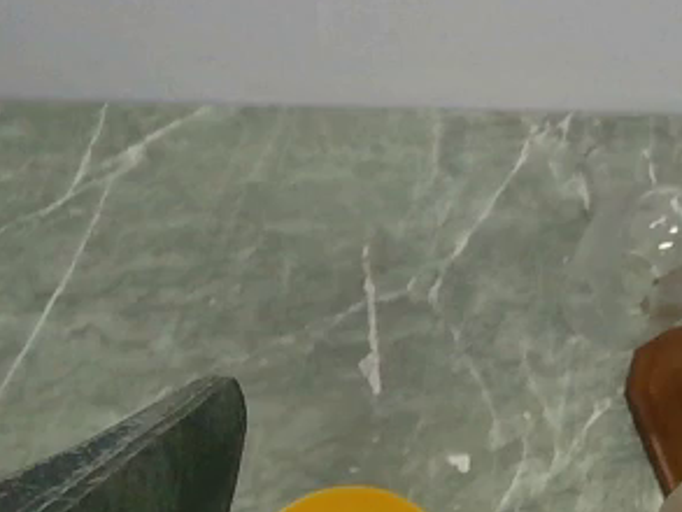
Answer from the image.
[INFO] more distant of the spot at pixel [359, 168] / the spot at pixel [343, 475]: The spot at pixel [359, 168]
[INFO] estimated depth of the spot at pixel [264, 238]: 60.5 cm
[INFO] camera range to the spot at pixel [368, 310]: 58.3 cm
